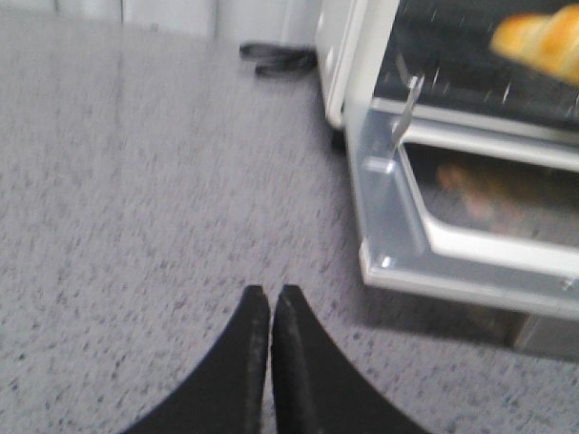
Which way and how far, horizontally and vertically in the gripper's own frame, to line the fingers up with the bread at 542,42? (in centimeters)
16.9 to the right and 5.2 up
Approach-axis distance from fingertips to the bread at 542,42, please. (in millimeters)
206
